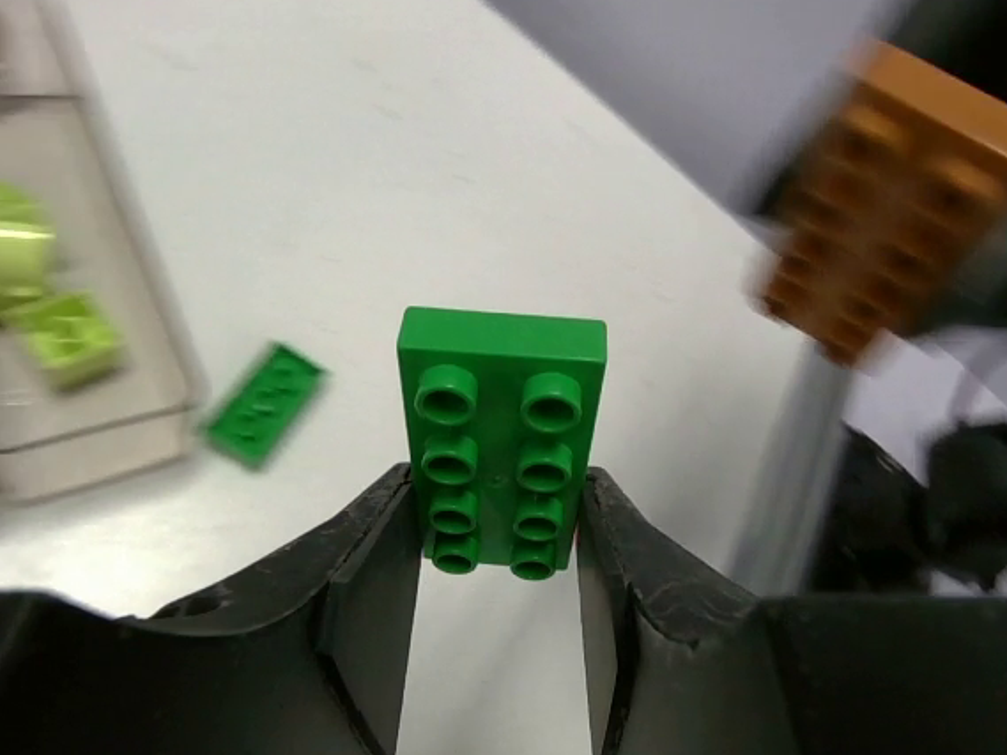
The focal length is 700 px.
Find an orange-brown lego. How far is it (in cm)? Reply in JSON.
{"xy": [924, 158], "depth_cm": 10.6}
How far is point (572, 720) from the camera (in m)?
0.359
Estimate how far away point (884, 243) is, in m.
0.119
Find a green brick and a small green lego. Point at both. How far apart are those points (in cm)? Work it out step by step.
Green brick: pixel (499, 389), depth: about 11.1 cm
Small green lego: pixel (248, 425), depth: about 34.2 cm
Difference across the image: about 13.3 cm
Depth difference = 34.2 - 11.1 = 23.1 cm
Total distance = sqrt(difference across the image^2 + depth difference^2) = sqrt(13.3^2 + 23.1^2) = 26.7 cm
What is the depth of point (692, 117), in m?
0.644
